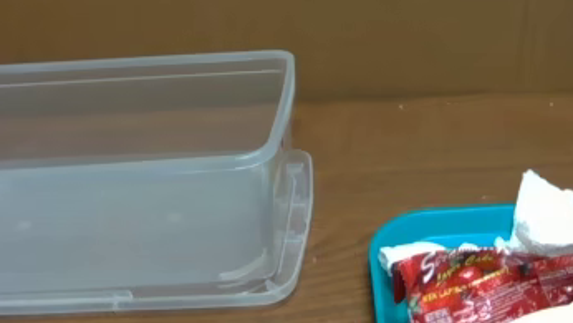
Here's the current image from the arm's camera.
By my estimate, the surface at 207,236 is 13.1 inches from the camera.
The straight-line distance between the surface at 328,280 and the surface at 35,100 is 11.6 inches.
In this photo, of the surface at 106,20 and the surface at 328,280, the one closer to the camera is the surface at 328,280.
Seen from the camera, the surface at 477,204 lies at a depth of 14.8 inches.
Out of the surface at 449,67 and the surface at 14,144, closest to the camera is the surface at 14,144.
The camera sees the surface at 35,100 at a depth of 18.9 inches.
The 3D distance between the surface at 477,204 and the surface at 449,67 comes to 10.1 inches.
